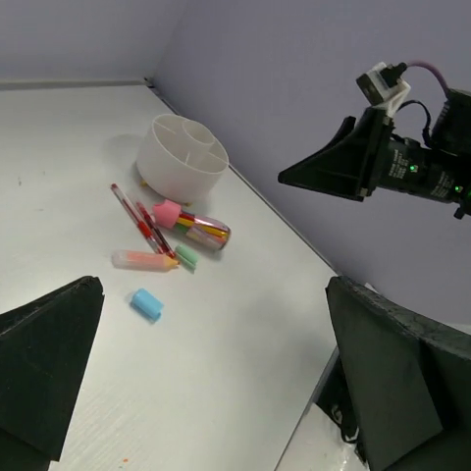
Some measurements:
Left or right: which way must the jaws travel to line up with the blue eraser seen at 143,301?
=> left
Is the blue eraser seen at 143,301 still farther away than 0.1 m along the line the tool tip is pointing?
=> yep
